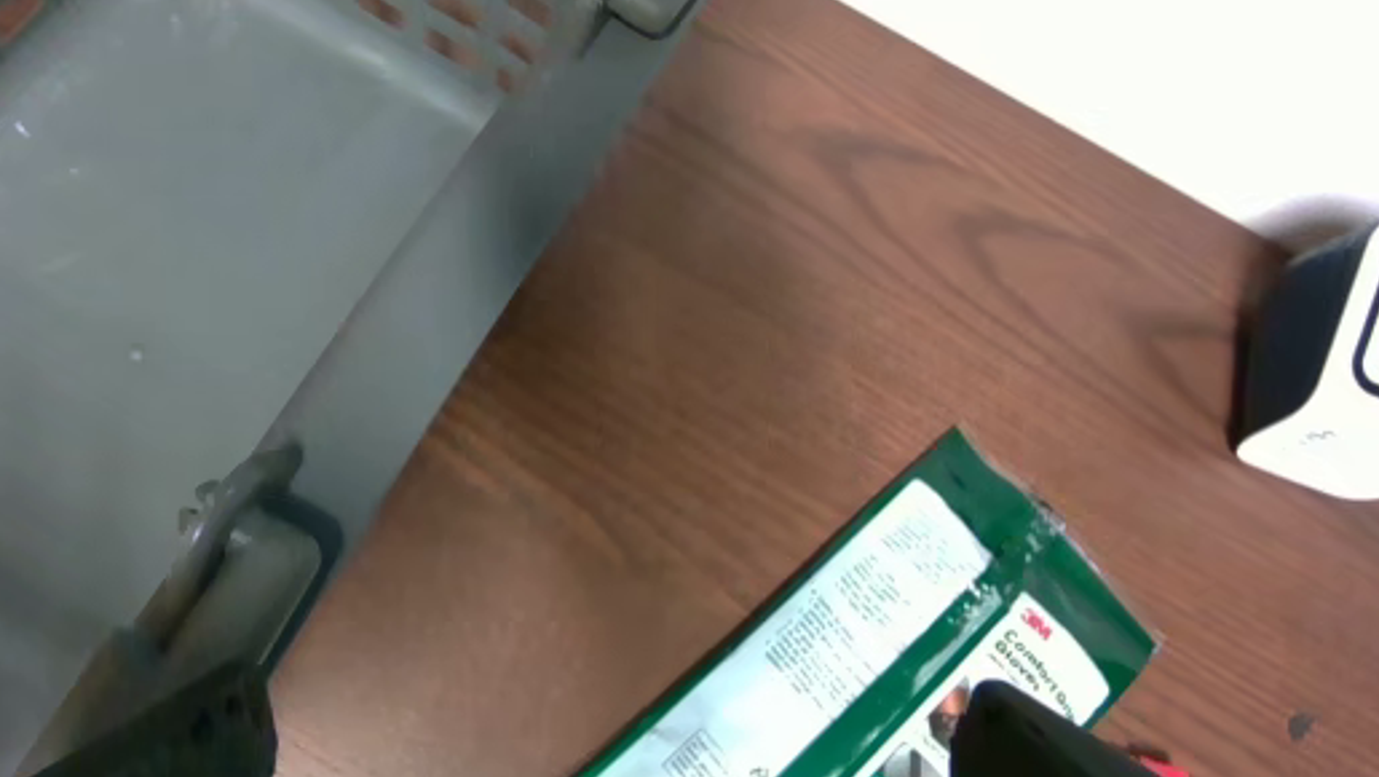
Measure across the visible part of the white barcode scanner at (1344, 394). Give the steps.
Physical span ≈ 13.5 cm
Opposite edges: (1344, 239), (1344, 497)
Span in pixels = 497 - 239 = 258 px
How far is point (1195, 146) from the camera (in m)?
0.483
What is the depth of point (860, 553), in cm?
40.4
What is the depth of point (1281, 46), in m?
0.418
